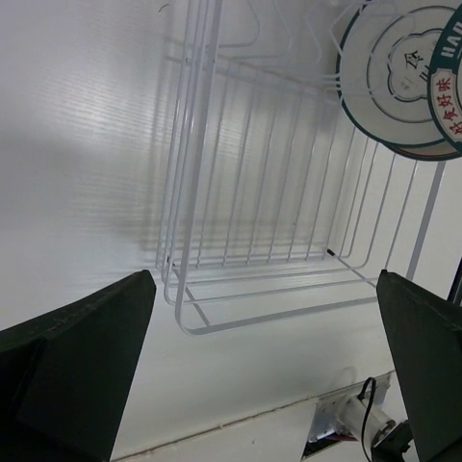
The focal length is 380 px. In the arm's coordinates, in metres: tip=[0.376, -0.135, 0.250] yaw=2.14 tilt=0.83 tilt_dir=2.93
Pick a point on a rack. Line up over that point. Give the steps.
Rack: pixel (258, 250)
Where the gripper would land: (107, 186)
Error right in the image ~ 0.159 m
Error up in the image ~ -0.100 m
Image right, in the arm's axes = (cos(yaw), sin(yaw)) = (cos(2.14), sin(2.14)) = (-0.539, 0.842)
Image up, in the arm's axes = (-sin(yaw), cos(yaw)) = (-0.842, -0.539)
Move = error right * image right + error up * image up = 0.159 * (-0.539, 0.842) + (-0.100) * (-0.842, -0.539) = (-0.002, 0.188) m
Goal = tip + move = (0.376, -0.135) + (-0.002, 0.188) = (0.374, 0.053) m
Length of the move = sqrt((-0.002)**2 + 0.188**2) = 0.188 m
Lined up before the move (within 0.02 m)? 0.188 >= 0.02, so no
